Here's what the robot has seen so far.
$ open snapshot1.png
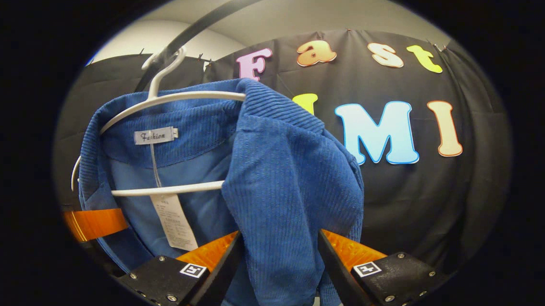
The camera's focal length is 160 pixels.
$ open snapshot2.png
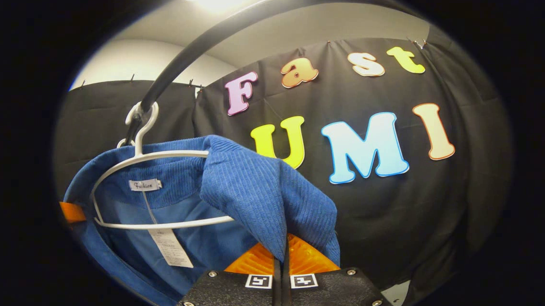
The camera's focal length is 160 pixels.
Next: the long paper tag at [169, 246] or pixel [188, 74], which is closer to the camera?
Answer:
The long paper tag at [169, 246]
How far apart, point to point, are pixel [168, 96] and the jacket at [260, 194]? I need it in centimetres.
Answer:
134.1 cm
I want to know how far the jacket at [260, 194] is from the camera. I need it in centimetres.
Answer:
10.8 cm
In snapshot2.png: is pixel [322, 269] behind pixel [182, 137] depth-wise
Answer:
No
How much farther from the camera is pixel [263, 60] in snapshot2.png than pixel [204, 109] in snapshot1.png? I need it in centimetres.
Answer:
76.7 cm
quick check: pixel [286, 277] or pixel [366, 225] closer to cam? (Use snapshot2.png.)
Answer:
Pixel [286, 277]
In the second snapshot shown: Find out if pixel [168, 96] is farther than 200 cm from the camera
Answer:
No
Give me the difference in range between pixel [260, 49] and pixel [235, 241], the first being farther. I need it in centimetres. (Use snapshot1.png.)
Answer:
71.7 cm
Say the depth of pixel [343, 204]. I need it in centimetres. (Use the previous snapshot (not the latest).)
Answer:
11.3 cm
